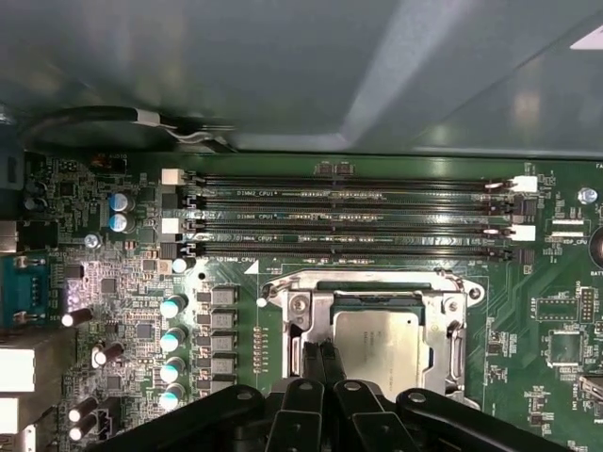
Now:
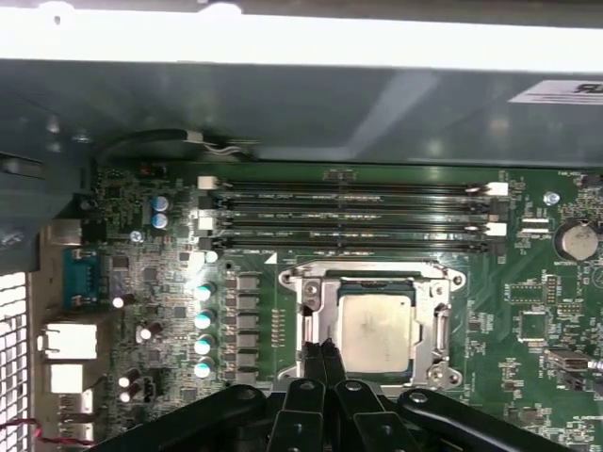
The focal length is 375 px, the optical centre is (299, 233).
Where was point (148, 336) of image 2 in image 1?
[103, 361]
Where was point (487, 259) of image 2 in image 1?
[510, 268]
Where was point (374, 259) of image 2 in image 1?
[375, 268]
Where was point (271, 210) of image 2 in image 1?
[252, 210]
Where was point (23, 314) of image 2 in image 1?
out of view
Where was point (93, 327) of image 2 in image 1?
[31, 352]
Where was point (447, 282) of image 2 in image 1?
[462, 296]
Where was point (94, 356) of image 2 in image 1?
[31, 388]
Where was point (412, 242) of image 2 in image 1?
[420, 248]
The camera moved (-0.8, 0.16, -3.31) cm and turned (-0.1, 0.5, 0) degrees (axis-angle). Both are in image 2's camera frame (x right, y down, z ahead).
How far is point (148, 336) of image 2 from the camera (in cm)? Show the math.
Same point in image 1: (103, 361)
Lens distortion: small
Without the rotation = (103, 361) rotated by (0.1, -0.5, 0) degrees = (99, 361)
Disparity in x = 99 − 148 = -49 px
Pixels from centre = 99 − 299 = -200 px
Depth = (focal length × move right − pixels from centre × move ahead) ÷ disparity = (375 × (-0.8) − (-200) × (-3.31)) ÷ (-49) = (-300 − 662) ÷ (-49) = -962 ÷ (-49) = 19.6 cm
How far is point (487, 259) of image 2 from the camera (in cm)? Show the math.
Same point in image 1: (510, 268)
Lens distortion: small
Without the rotation = (510, 268) rotated by (0.1, -0.5, 0) degrees = (506, 267)
Disparity in x = 506 − 487 = 19 px
Pixels from centre = 506 − 299 = 207 px
Depth = (focal length × move right − pixels from centre × move ahead) ÷ disparity = (375 × (-0.8) − 207 × (-3.31)) ÷ 19 = (-300 − (-685.17)) ÷ 19 = 385.17 ÷ 19 = 20.3 cm
